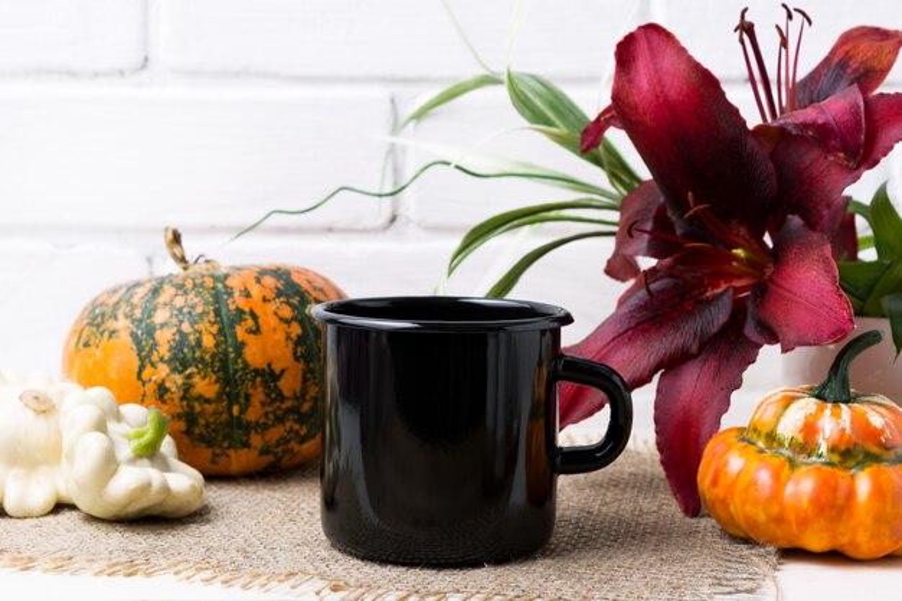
The width across the white pattypan squash at column 124, row 460 works out to 6.4 cm.
The black enamel mug is approximately 10.9 cm in width.
The longest visible dimension of the mug rim is 9.4 cm.
The white pattypan squash at column 124, row 460 is at a depth of 67.6 cm.
